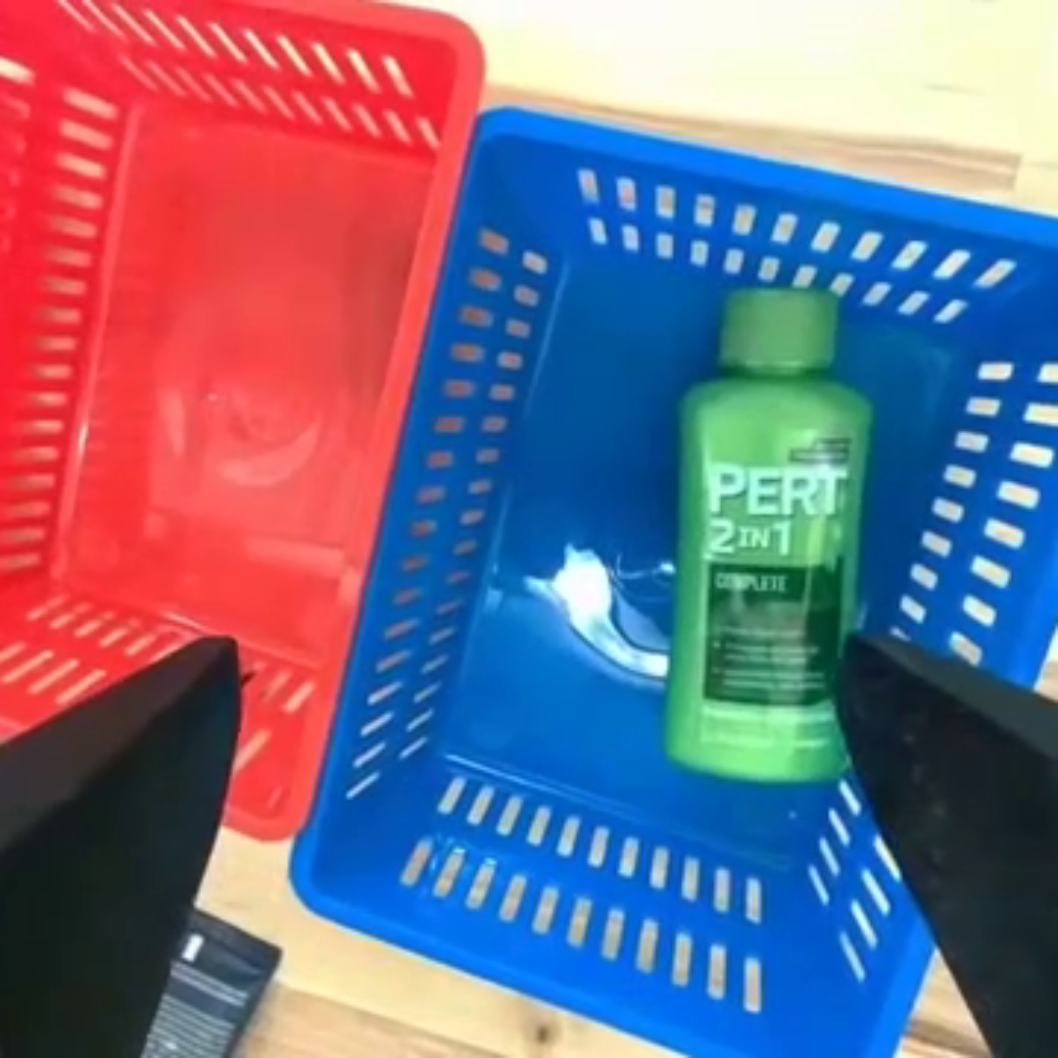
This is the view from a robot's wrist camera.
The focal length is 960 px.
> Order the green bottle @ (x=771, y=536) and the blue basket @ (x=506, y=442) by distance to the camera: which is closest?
green bottle
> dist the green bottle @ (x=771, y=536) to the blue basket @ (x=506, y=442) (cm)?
6.3
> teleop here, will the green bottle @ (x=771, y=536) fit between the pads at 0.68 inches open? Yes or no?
No
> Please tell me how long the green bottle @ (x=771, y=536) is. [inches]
3.9
